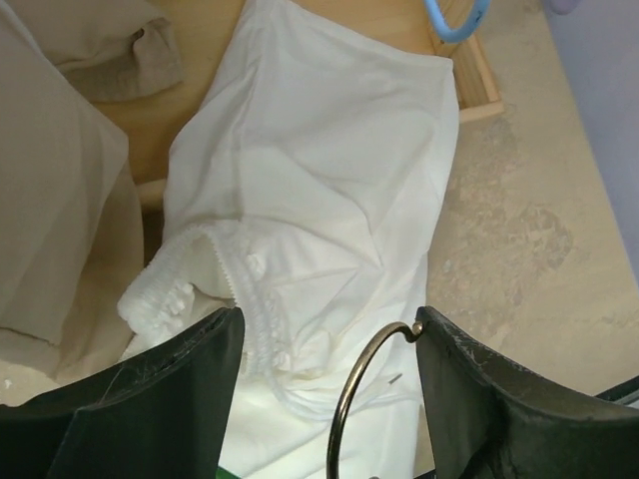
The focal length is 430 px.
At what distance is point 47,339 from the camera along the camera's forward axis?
0.890ft

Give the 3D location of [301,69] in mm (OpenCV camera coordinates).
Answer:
(-19, -184, 468)

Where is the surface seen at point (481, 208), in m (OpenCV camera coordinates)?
(0.196, -0.038, 0.503)

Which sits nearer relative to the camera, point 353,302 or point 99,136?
point 99,136

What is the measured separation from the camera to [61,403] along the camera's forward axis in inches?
2.75

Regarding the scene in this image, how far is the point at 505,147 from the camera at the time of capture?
20.46 inches

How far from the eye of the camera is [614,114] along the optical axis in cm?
54.3

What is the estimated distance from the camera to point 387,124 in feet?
1.40

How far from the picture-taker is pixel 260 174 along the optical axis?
0.39 meters

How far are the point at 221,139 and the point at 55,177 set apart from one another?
8.00 inches

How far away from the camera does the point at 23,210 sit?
0.18m

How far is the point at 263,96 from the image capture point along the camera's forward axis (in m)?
0.43

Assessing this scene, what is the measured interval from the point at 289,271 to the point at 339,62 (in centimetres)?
25.0

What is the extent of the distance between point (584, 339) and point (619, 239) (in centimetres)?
14.3

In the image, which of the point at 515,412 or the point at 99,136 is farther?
the point at 99,136

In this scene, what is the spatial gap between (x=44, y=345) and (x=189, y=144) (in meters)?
0.20

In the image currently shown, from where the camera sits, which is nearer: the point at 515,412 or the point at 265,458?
the point at 515,412
